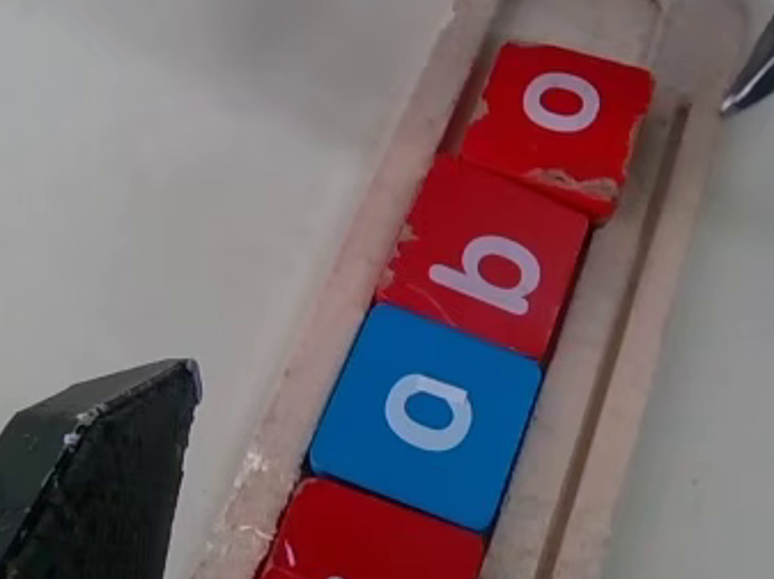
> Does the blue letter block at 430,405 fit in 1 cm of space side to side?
No
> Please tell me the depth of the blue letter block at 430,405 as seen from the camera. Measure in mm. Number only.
146
